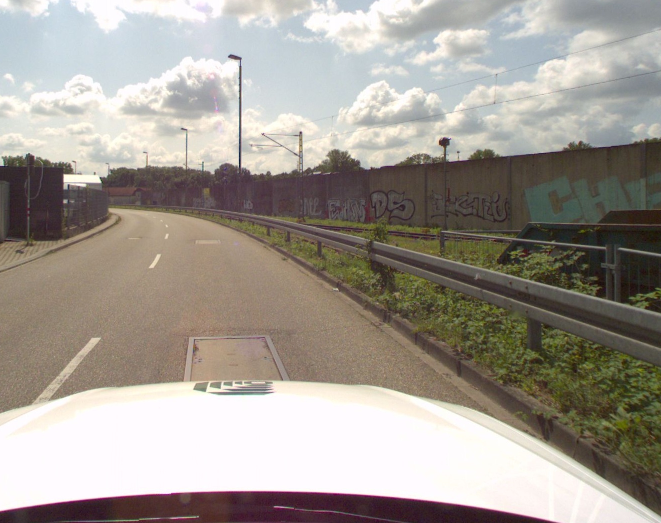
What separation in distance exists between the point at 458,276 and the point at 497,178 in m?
23.8

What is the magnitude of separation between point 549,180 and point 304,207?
24316 millimetres

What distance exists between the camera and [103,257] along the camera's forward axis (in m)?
12.9

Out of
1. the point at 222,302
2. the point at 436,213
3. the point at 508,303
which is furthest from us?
the point at 436,213

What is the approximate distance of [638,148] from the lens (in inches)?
876

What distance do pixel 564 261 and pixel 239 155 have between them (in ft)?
78.8

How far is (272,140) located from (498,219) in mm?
19238

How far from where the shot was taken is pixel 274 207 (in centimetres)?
5255

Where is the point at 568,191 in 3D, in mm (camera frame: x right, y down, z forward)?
(10472, -3342, 24833)

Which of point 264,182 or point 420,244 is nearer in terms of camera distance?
point 420,244

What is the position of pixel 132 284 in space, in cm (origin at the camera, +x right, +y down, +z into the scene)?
(-375, 47, 874)

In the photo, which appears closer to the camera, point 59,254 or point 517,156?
point 59,254

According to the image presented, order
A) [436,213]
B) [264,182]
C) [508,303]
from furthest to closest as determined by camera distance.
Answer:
[264,182], [436,213], [508,303]

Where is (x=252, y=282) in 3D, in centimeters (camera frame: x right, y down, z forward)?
(-150, 40, 908)

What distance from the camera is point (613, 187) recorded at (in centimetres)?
2325

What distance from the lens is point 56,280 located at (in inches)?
355

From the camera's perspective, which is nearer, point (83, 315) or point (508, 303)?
point (508, 303)

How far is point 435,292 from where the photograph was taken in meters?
6.21

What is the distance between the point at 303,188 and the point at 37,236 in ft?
101

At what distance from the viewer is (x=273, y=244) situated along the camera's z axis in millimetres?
15673

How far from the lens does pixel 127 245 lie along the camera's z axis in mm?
16679

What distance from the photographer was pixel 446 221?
3117 centimetres

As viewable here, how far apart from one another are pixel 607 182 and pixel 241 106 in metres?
18.2
